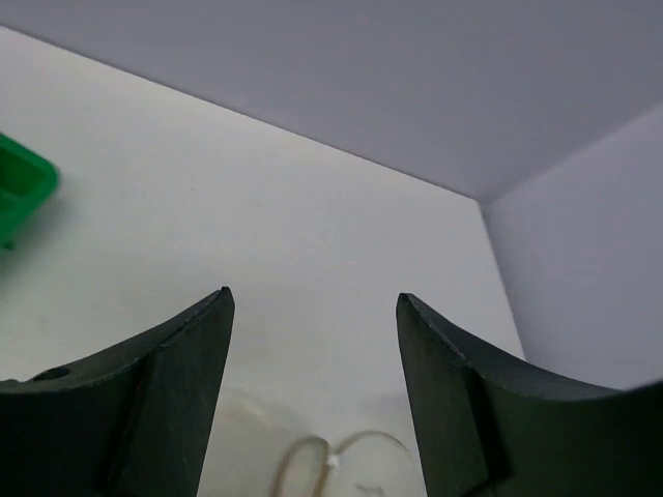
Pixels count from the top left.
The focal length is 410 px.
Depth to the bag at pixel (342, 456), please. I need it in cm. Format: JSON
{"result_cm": 44.8}
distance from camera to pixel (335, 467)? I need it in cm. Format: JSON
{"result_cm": 43.8}
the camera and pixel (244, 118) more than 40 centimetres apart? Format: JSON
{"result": true}
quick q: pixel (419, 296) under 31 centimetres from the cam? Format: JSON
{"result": false}
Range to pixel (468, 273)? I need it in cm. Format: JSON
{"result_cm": 74.1}
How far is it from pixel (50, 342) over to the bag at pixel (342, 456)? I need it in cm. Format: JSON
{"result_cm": 31.2}
